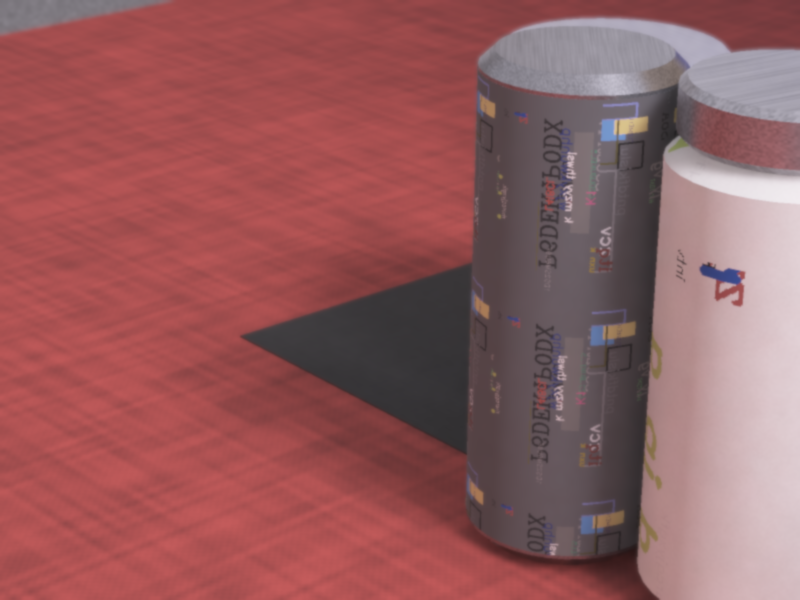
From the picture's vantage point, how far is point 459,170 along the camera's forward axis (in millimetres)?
831

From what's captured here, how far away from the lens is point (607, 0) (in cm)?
109.4

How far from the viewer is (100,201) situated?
79.2 centimetres

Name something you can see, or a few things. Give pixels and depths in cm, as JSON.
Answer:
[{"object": "can", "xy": [565, 286], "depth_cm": 50.0}]

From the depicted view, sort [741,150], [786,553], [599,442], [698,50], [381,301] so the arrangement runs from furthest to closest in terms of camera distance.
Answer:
[381,301], [698,50], [599,442], [786,553], [741,150]

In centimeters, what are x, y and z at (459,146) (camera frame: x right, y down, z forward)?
(2.5, -6.5, 86.0)

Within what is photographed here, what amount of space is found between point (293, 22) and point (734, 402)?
61.0 cm

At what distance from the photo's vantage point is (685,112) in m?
0.467

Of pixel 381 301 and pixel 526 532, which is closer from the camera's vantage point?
pixel 526 532

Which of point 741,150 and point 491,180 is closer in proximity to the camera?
point 741,150

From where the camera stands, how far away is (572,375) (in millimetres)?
509

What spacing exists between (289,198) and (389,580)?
29.5 cm

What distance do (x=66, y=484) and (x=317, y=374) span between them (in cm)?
10.1

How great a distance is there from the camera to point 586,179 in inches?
19.26

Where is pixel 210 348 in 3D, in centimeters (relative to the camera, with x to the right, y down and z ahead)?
(-6.2, 1.6, 66.3)

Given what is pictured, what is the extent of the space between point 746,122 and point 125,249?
13.54 inches

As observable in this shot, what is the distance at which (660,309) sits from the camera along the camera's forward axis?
48.7cm

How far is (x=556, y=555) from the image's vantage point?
530 millimetres
